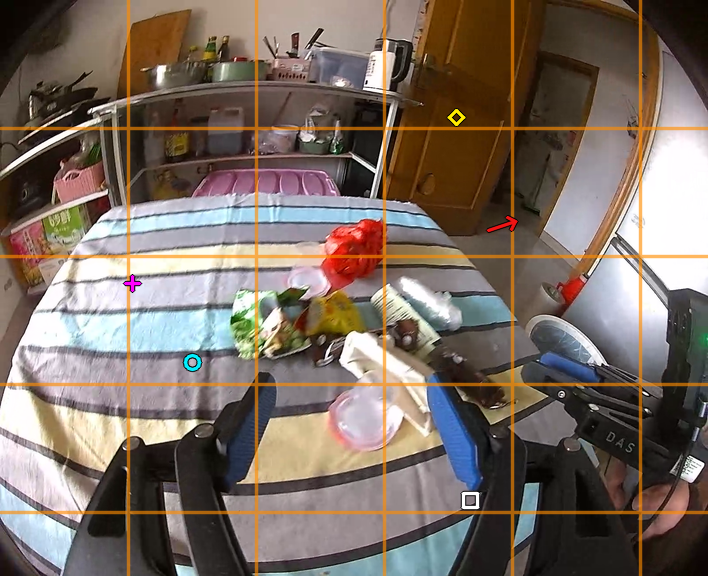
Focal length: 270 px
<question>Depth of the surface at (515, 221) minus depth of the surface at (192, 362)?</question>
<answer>Roughly 212.6 cm farther from the camera.</answer>
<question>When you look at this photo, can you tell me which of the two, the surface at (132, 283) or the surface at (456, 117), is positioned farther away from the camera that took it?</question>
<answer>The surface at (456, 117) is the more distant one.</answer>
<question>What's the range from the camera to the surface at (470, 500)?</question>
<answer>Approximately 13.8 cm.</answer>
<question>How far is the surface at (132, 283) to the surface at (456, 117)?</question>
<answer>Close to 139.8 cm.</answer>
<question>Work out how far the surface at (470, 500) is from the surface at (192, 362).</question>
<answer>I'd say 22.5 cm.</answer>
